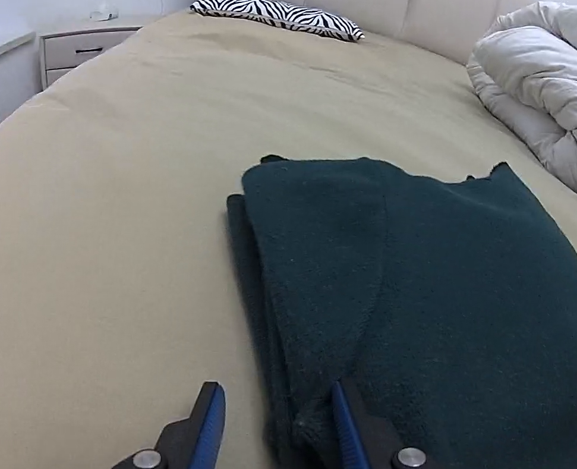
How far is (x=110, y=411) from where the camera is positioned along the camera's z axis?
0.114 metres

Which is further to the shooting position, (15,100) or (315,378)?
(15,100)

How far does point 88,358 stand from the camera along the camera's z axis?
0.129 meters

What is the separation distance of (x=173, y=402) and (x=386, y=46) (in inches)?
55.45

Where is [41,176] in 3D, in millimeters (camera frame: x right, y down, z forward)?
(-177, -50, 220)

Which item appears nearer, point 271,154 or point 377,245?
point 377,245

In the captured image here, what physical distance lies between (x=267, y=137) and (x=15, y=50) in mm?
1495

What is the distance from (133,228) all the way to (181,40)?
24.90 inches

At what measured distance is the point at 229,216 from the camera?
213 millimetres

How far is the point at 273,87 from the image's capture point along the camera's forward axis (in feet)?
1.481

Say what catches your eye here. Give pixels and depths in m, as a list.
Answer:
- beige bed (36, 269): 0.157 m
- sweater (441, 299): 0.175 m
- zebra pillow (274, 16): 1.091 m

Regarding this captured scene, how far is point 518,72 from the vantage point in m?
0.607

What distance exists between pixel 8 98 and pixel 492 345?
1.695 metres

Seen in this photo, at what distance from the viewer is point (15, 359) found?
118 mm

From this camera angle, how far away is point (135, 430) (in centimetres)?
11.1

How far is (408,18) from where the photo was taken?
136.1 cm

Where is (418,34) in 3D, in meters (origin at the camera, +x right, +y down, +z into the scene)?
(0.582, -0.932, 1.409)

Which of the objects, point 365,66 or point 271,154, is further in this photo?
point 365,66
